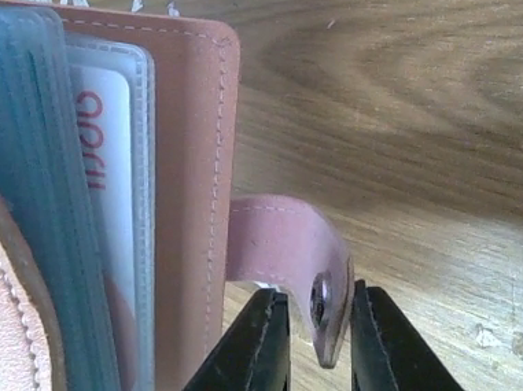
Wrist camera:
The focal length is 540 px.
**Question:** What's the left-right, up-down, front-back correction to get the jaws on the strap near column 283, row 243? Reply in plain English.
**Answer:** The arm brings its fingertips to the strap near column 283, row 243 by translating the gripper 0.3 inches left, 0.2 inches up and 0.5 inches forward.

